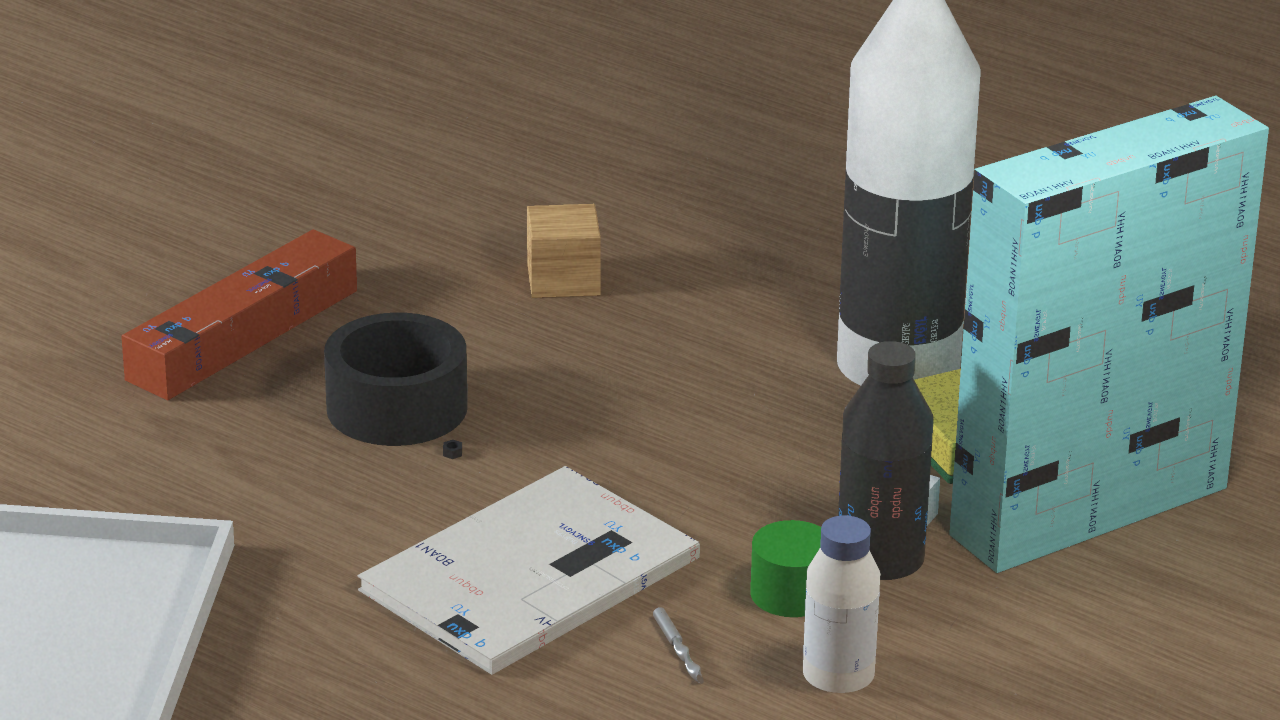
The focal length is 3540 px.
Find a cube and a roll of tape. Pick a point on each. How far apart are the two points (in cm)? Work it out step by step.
Cube: pixel (563, 250), depth ≈ 256.8 cm
Roll of tape: pixel (396, 378), depth ≈ 239.9 cm
Difference in the image plane ≈ 14.3 cm
Depth difference = 256.8 - 239.9 = 16.9 cm
Distance = sqrt(difference in the image plane^2 + depth difference^2) = sqrt(14.3^2 + 16.9^2) = 22.1 cm
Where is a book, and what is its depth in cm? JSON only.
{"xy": [528, 568], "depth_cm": 227.2}
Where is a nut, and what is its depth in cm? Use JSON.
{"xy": [452, 449], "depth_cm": 240.0}
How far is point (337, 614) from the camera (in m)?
2.247
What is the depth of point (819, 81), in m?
2.891
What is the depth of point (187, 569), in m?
2.282
